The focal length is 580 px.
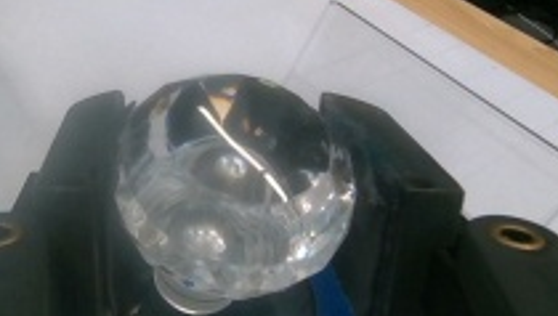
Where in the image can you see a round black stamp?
(224, 171)

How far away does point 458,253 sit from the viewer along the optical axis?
7.7 cm

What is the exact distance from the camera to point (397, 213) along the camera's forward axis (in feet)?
0.26

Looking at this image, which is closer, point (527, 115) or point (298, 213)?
point (298, 213)

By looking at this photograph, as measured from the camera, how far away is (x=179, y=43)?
0.40 metres

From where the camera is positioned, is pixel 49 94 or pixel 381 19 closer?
pixel 49 94

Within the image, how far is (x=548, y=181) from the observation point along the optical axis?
0.816ft

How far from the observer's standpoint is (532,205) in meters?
0.25

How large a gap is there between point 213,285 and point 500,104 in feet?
1.26

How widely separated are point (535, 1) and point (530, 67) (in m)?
1.70

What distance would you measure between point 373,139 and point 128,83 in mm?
297

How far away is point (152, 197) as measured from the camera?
0.255 feet

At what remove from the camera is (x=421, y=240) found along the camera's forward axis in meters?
0.08

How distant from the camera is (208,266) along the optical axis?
0.249ft

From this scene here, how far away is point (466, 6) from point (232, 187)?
21.09 inches

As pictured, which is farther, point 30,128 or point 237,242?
point 30,128

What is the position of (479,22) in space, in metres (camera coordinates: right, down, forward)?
(0.174, -0.121, 0.543)

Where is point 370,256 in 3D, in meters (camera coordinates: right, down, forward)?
(0.012, 0.014, 0.085)
